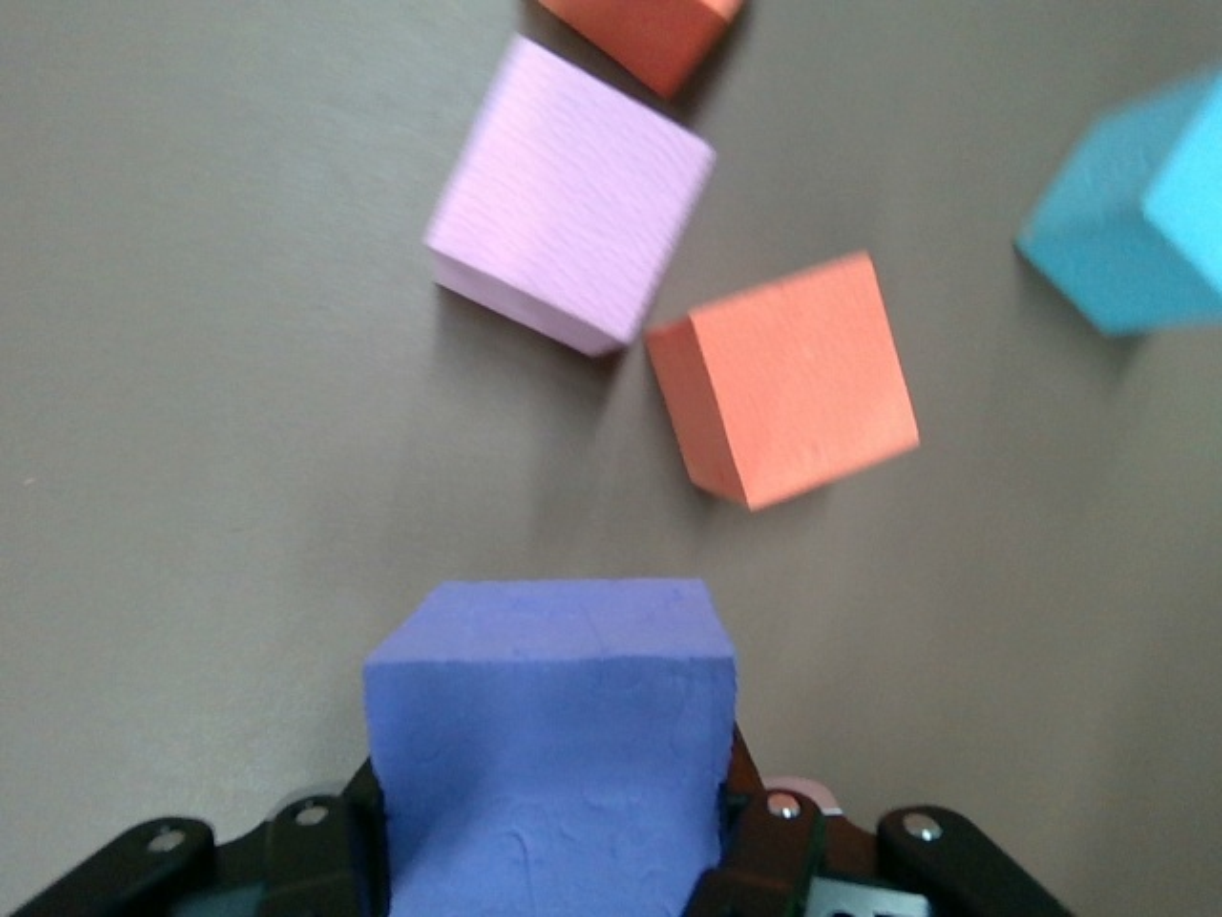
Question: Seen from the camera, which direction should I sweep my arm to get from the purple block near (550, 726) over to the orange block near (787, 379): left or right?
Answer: right

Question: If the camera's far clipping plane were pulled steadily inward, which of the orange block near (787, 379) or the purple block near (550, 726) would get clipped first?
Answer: the orange block

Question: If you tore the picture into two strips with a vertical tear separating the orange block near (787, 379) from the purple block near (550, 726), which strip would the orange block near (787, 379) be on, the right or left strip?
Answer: right

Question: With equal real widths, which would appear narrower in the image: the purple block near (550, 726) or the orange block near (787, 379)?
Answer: the orange block

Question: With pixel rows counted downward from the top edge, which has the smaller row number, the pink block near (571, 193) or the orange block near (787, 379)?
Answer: the pink block

